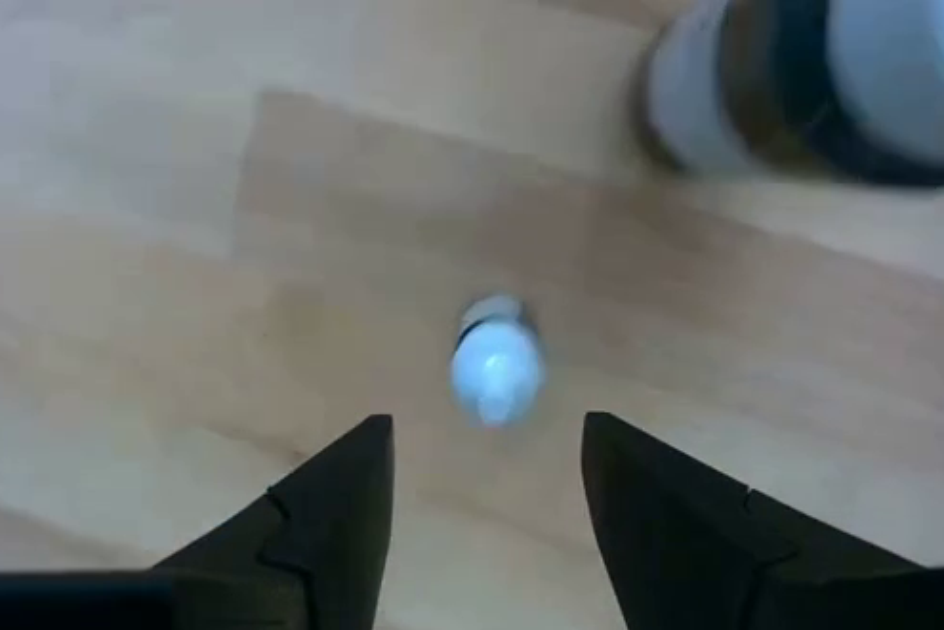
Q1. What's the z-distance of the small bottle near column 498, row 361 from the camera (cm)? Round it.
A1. 11 cm

